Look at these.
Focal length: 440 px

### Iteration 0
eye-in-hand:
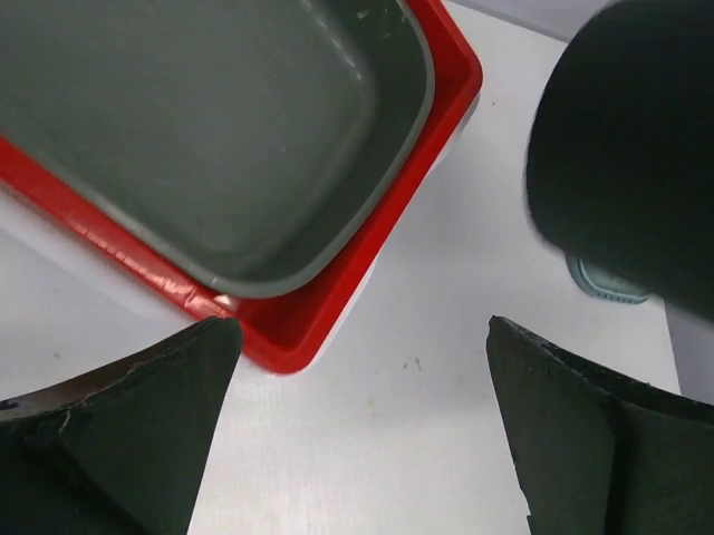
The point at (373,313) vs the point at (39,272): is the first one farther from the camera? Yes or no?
yes
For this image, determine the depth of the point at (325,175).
34.8 centimeters
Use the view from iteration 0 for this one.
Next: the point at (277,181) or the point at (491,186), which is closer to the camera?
the point at (277,181)

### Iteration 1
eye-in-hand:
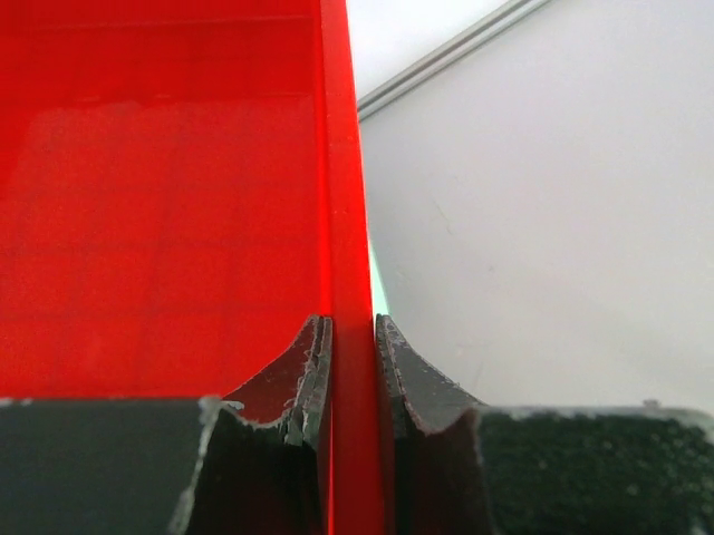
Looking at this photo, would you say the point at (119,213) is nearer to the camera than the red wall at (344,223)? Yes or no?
no
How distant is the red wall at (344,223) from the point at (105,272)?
13.0 centimeters
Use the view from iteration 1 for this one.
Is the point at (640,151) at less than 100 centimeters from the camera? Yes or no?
yes
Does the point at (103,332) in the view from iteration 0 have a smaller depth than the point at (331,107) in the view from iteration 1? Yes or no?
no
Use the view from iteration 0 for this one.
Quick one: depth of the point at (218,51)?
33.7 centimeters
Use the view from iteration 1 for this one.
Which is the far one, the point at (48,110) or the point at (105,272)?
the point at (48,110)
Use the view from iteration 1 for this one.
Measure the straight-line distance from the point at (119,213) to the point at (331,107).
12.5 centimeters
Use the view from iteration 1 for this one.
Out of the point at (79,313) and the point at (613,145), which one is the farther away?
the point at (613,145)
